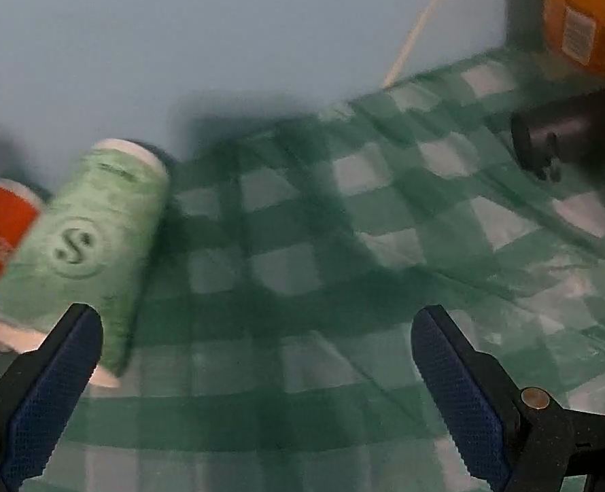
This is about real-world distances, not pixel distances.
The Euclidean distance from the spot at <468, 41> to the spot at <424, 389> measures 23.0 centimeters.
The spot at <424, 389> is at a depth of 17.9 centimeters.
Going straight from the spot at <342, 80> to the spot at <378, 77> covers 2.7 centimeters.
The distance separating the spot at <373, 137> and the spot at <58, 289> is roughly 19.8 centimeters.
